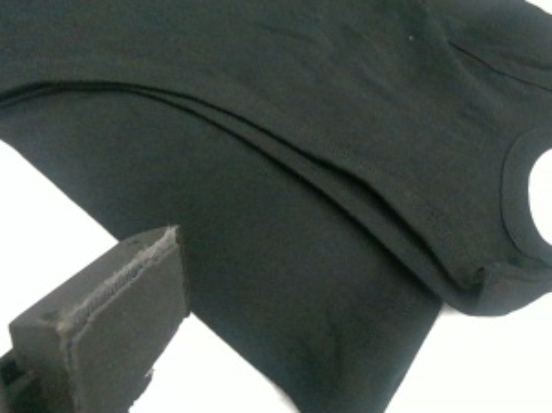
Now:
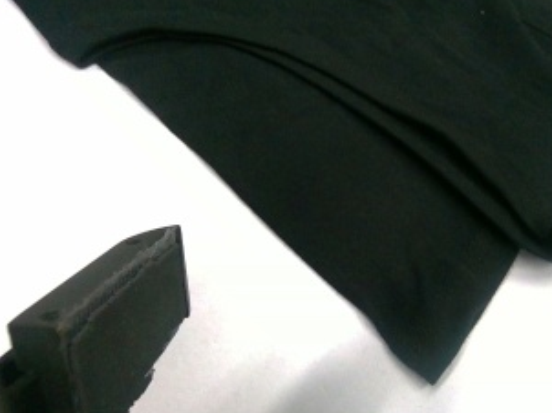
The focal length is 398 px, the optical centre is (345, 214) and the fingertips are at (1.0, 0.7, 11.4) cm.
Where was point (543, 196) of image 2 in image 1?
[468, 240]
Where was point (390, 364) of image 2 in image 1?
out of view
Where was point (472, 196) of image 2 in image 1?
[394, 249]
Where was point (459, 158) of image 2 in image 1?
[382, 206]
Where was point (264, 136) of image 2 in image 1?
[174, 195]
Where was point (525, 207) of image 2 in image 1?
[448, 255]
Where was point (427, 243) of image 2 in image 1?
[349, 303]
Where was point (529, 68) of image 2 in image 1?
[457, 96]
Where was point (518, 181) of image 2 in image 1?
[442, 227]
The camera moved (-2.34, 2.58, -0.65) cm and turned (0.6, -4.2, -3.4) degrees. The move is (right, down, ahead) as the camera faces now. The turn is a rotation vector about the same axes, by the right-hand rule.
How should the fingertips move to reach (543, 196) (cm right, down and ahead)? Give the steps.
Match in image 1: (468, 240)
Lens distortion: small
Without the rotation = (468, 240) rotated by (-0.6, 4.2, 3.4) degrees = (499, 253)
Parallax in y = 253 - 196 = 57 px
Pixels from centre = 253 - 214 = 39 px
Depth = (focal length * move down - pixels from centre * move ahead) / parallax = (398 * 2.58 - 39 * (-0.65)) / 57 = (1026.84 - (-25.35)) / 57 = 1052.19 / 57 = 18.5 cm
Right of the camera = (x - centre x) * depth / focal length = (543 - 345) * 18.5 / 398 = 9.2 cm
Down from the camera = (y - centre y) * depth / focal length = (196 - 214) * 18.5 / 398 = -0.8 cm
From the fingertips = (right, down, depth) - fingertips = (9.2, -0.8, 18.5) - (1.0, 0.7, 11.4) = (8.2, -1.5, 7.1) cm
Between the fingers? no
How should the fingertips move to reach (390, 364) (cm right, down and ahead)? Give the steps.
Match in image 1: out of view, so can't triangulate
Estimated depth ~ 14.2 cm
Right of the camera = (x - centre x) * depth / focal length = (390 - 345) * 14.2 / 398 = 1.6 cm
Down from the camera = (y - centre y) * depth / focal length = (364 - 214) * 14.2 / 398 = 5.4 cm
From the fingertips = (right, down, depth) - fingertips = (1.6, 5.4, 14.2) - (1.0, 0.7, 11.4) = (0.6, 4.7, 2.8) cm
Between the fingers? no
